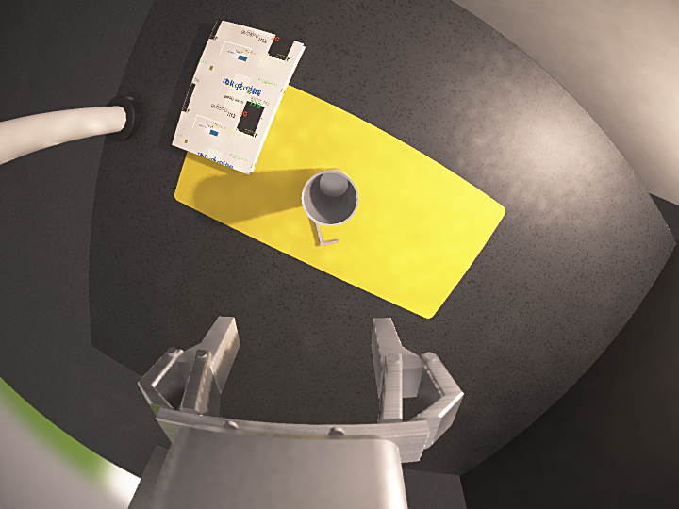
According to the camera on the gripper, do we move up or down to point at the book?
up
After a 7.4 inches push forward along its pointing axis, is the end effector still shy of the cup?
yes
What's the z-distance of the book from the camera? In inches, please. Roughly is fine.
17 inches
